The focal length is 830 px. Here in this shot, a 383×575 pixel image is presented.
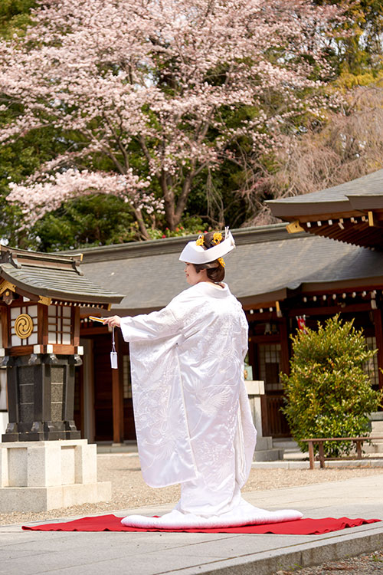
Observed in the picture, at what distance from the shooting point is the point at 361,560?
4.77 meters

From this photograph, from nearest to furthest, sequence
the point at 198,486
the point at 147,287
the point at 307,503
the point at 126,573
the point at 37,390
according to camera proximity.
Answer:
the point at 126,573 → the point at 198,486 → the point at 307,503 → the point at 37,390 → the point at 147,287

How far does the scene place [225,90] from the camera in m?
27.7

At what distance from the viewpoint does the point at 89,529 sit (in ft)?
18.2

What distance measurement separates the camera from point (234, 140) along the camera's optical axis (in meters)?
28.0

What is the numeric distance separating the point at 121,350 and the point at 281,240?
15.4 ft

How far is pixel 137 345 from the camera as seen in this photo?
5.91 metres

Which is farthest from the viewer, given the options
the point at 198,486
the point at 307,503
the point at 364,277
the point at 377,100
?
the point at 377,100

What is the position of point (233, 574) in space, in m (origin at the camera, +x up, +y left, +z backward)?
(-1.38, -0.20, -4.01)

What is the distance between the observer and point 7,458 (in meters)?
9.19

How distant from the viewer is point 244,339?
6.02 meters

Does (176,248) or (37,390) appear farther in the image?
(176,248)

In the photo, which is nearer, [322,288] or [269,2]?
[322,288]

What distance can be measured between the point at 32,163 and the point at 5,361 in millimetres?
18714

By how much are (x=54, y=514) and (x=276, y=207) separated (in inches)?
314

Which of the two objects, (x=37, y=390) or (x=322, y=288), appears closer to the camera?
(x=37, y=390)

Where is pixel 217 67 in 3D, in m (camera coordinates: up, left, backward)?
(7.37, -0.89, -27.97)

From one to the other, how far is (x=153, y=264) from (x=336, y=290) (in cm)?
673

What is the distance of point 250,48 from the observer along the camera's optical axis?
88.8 feet

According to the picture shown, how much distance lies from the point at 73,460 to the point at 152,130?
61.2 ft

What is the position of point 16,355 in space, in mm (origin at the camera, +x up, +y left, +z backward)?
(-780, 2014, -9586)

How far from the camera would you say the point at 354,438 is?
12.3 metres

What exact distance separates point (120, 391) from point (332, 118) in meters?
11.7
